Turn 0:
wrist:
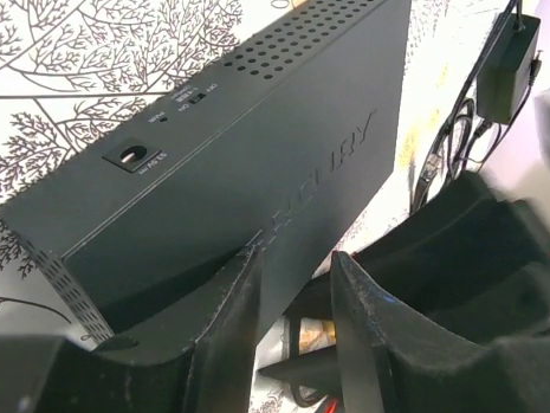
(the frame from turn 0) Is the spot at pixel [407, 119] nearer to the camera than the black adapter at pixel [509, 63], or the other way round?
The nearer to the camera, of the black adapter at pixel [509, 63] and the spot at pixel [407, 119], is the spot at pixel [407, 119].

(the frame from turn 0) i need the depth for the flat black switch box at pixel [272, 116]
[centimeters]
The flat black switch box at pixel [272, 116] is at a depth of 13 cm.

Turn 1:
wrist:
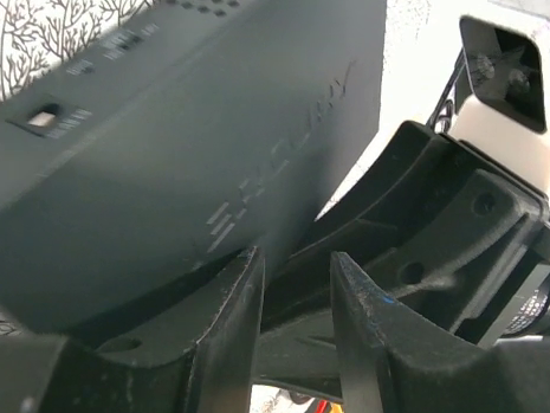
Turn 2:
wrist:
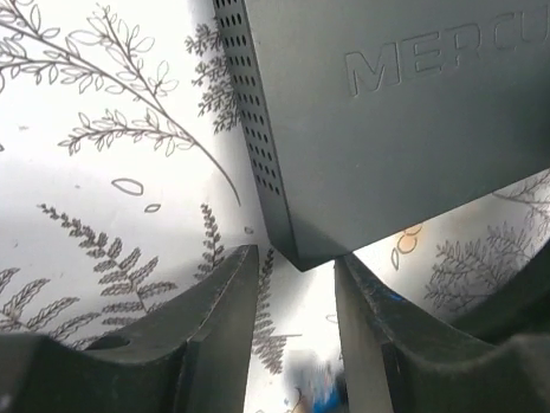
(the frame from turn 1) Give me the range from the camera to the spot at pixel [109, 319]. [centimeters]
The distance from the camera to the spot at pixel [109, 319] is 10 cm.

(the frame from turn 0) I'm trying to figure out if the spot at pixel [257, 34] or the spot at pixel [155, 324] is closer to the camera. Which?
Between the spot at pixel [257, 34] and the spot at pixel [155, 324], the lens is nearest to the spot at pixel [155, 324].

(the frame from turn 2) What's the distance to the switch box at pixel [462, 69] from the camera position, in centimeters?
The camera depth at the switch box at pixel [462, 69] is 13 cm.

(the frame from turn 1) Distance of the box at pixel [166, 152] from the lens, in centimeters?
The box at pixel [166, 152] is at a depth of 10 cm.

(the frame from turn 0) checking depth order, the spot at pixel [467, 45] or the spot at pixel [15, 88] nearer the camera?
Between the spot at pixel [467, 45] and the spot at pixel [15, 88], the one closer to the camera is the spot at pixel [15, 88].

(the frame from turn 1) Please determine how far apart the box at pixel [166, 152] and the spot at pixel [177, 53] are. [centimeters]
The box at pixel [166, 152] and the spot at pixel [177, 53] are 2 cm apart.

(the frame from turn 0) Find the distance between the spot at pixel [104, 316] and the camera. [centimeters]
The spot at pixel [104, 316] has a depth from the camera of 10 cm.

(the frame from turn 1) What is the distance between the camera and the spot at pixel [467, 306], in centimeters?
From where the picture was taken, the spot at pixel [467, 306] is about 15 cm away.

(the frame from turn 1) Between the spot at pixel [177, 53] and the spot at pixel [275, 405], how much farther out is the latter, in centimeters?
Taking the spot at pixel [177, 53] as the reference, the spot at pixel [275, 405] is farther away by 22 cm.

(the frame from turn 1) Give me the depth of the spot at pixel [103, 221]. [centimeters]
The distance between the lens and the spot at pixel [103, 221] is 9 cm.

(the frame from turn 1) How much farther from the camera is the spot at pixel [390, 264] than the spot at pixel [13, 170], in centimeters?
The additional distance from the camera to the spot at pixel [390, 264], beyond the spot at pixel [13, 170], is 8 cm.

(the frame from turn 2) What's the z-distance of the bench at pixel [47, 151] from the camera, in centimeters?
The camera is separated from the bench at pixel [47, 151] by 12 cm.

